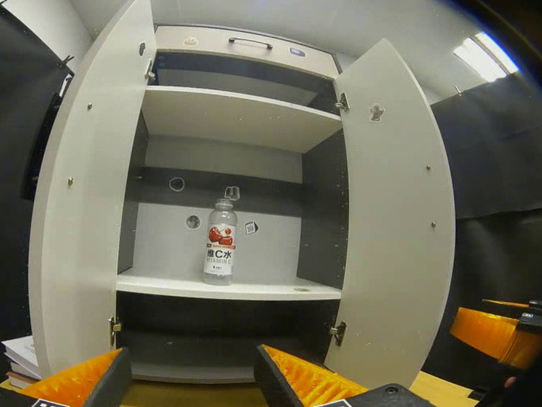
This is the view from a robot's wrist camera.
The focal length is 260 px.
the spot at [18, 175] observed depth (metres) ... 0.559
the spot at [191, 153] distance from viewpoint (metres) ... 0.679
depth at the spot at [179, 212] (metres) ... 0.639
sensor-to-spot at [287, 401] distance (metres) ... 0.080
range the spot at [173, 249] to the spot at [18, 175] (metres) ... 0.666
distance between the spot at [369, 276] and the spot at [367, 286] (metres) ... 0.022
